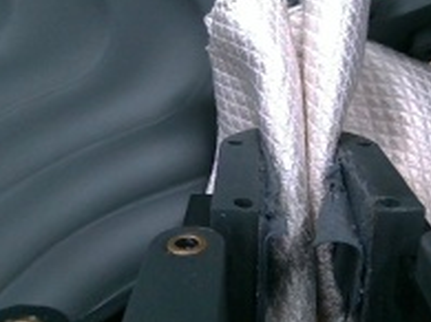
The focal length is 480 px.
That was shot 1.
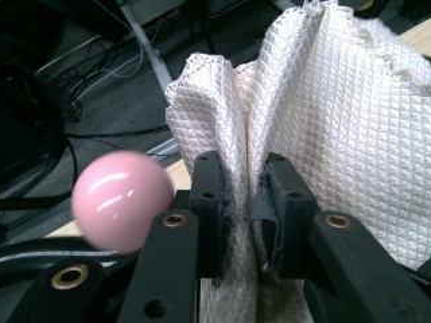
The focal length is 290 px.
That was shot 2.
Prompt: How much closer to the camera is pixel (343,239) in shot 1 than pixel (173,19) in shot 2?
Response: 70.0 inches

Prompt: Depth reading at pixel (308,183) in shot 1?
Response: 3.4 inches

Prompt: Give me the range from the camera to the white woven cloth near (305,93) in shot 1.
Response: 3.5 inches

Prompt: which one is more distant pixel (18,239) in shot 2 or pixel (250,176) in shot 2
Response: Pixel (18,239) in shot 2

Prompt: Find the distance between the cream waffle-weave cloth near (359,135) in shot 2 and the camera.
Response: 4.6 inches

